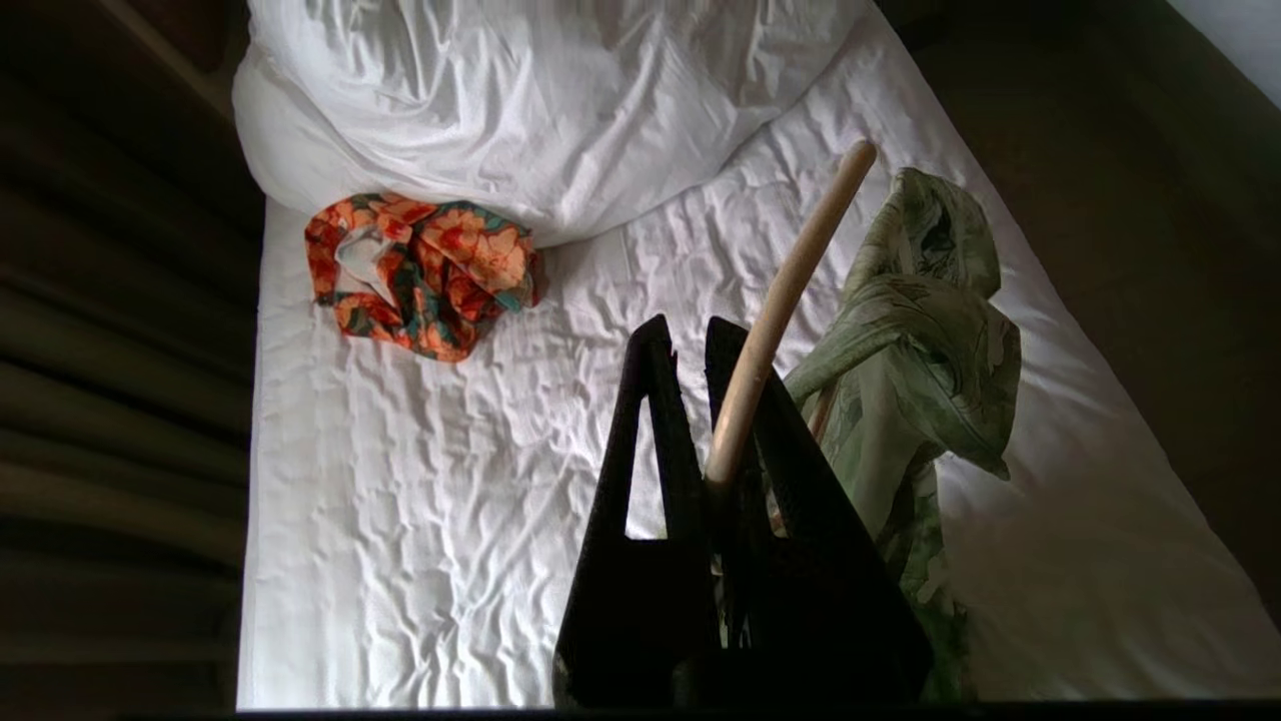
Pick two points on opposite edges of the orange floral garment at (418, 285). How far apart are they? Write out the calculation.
True size ≈ 22.3 cm
Edge pixels: (411, 350), (428, 204)
Apparent size = √((428 − 411)² + (350 − 204)²) = 147 px
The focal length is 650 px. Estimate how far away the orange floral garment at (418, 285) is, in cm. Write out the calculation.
Distance = focal length × true size / apparent size = 650 × 22.3 / 147 = 98.6 cm
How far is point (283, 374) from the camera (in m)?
1.069
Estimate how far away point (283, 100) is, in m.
1.027
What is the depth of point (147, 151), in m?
1.689
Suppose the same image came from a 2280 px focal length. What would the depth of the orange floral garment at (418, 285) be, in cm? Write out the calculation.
Distance = focal length × true size / apparent size = 2280 × 22.3 / 147 = 345.9 cm
